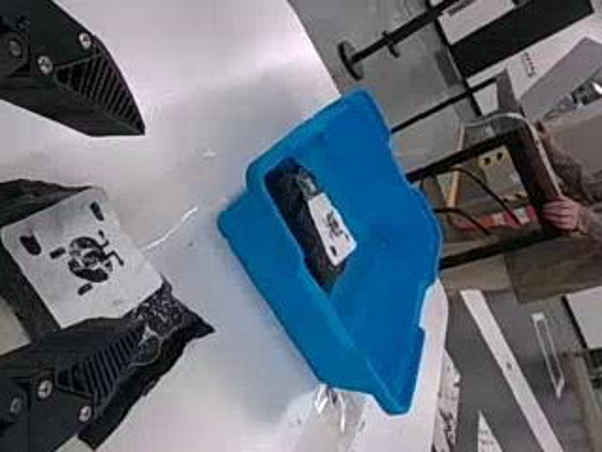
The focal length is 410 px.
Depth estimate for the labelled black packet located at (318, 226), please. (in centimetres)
38.8
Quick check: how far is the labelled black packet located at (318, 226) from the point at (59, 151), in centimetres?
22.4
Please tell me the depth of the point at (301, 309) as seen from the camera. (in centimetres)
33.2
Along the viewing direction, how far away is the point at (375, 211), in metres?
0.581
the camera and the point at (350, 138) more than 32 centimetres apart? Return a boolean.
true
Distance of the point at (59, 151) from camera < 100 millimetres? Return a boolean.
false
